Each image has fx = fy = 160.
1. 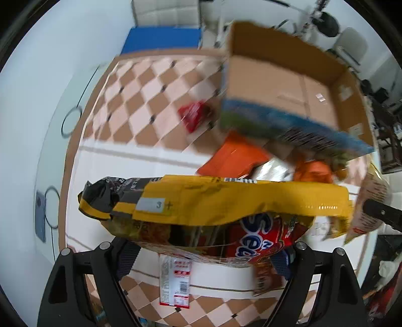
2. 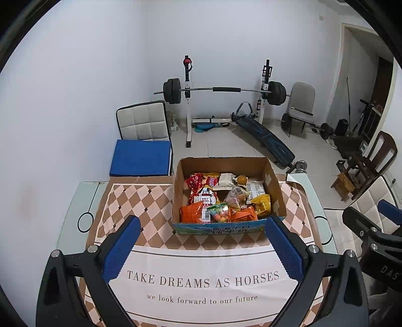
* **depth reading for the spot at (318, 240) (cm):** 41
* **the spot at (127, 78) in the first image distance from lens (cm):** 29
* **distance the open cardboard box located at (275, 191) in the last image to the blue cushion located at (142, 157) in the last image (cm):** 88
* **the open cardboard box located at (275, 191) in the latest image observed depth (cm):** 49
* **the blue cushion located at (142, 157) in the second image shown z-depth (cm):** 103
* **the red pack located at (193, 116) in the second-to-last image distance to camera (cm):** 27
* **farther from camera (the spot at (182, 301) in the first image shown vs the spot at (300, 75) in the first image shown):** spot at (300, 75) in the first image shown
